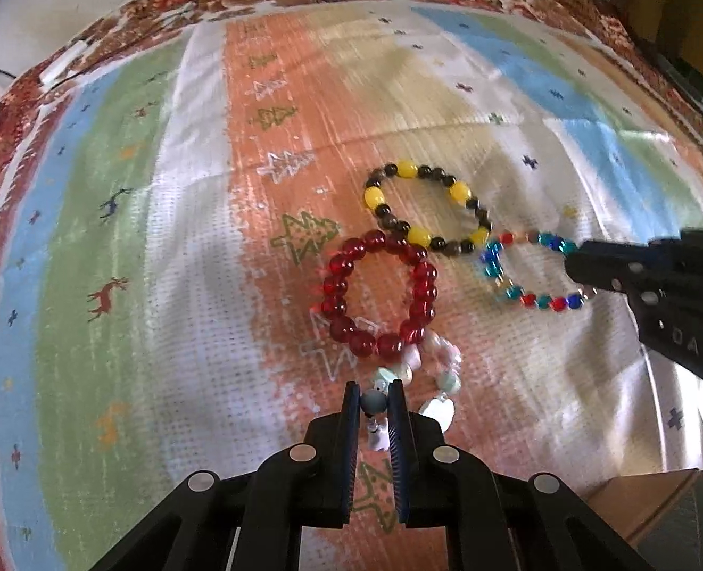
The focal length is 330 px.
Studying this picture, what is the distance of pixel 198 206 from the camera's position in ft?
0.67

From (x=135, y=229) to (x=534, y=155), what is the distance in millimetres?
318

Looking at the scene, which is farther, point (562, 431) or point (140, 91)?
point (140, 91)

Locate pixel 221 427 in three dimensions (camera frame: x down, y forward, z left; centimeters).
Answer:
(6.7, 14.0, 6.5)

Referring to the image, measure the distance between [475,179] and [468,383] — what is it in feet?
0.48

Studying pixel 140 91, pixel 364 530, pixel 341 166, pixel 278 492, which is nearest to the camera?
pixel 278 492

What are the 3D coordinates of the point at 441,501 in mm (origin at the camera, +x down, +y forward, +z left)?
(49, 61, -20)

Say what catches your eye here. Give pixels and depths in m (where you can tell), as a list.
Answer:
- brown box (655, 515)
- striped cloth (128, 281): 0.176 m
- red bracelet (381, 295)
- yellow-and-black bracelet (429, 209)
- pale pastel bracelet (445, 372)

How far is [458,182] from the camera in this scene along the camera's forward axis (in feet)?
0.67

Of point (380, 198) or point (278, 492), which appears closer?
point (278, 492)

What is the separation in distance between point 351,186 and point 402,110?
4.03 inches

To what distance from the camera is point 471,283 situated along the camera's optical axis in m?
0.18

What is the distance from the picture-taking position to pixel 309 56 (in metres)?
0.31

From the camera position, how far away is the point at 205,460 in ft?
0.43

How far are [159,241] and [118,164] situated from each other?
12.9cm

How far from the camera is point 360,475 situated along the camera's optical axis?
0.13 meters

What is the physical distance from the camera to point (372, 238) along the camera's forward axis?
7.42 inches

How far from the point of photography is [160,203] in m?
0.21
